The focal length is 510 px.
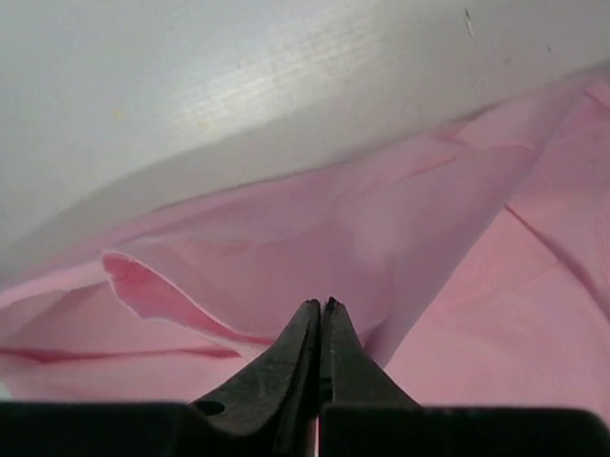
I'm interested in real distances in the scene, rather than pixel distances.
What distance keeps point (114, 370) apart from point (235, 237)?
0.201m

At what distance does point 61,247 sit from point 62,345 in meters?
0.095

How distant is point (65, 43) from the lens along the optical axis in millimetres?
355

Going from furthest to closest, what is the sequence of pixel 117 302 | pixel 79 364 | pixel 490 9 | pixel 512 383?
1. pixel 79 364
2. pixel 117 302
3. pixel 512 383
4. pixel 490 9

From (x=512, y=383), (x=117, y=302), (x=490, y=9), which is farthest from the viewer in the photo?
(x=117, y=302)

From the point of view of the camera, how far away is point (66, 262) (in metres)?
0.421

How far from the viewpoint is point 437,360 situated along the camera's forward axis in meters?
0.341

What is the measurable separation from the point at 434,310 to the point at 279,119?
0.155 metres

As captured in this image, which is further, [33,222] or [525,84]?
[33,222]

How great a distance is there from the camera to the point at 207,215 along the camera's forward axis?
0.355 meters

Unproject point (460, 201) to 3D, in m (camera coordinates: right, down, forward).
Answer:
(0.089, -0.015, 0.285)

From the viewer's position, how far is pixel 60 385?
0.485m

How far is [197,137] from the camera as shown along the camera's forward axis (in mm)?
344

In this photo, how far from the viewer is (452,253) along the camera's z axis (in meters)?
0.296

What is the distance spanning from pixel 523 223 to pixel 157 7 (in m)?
0.253

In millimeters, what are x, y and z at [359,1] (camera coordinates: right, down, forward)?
(29, -121, 274)

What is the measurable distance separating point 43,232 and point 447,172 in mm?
332

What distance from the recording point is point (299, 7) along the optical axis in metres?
0.287

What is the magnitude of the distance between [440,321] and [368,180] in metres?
0.105

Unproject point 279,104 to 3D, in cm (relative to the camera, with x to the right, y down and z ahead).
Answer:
(-1.5, -7.5, 31.4)

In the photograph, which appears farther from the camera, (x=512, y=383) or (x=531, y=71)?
(x=512, y=383)

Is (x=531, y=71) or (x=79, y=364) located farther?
(x=79, y=364)

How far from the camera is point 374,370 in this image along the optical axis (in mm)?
91
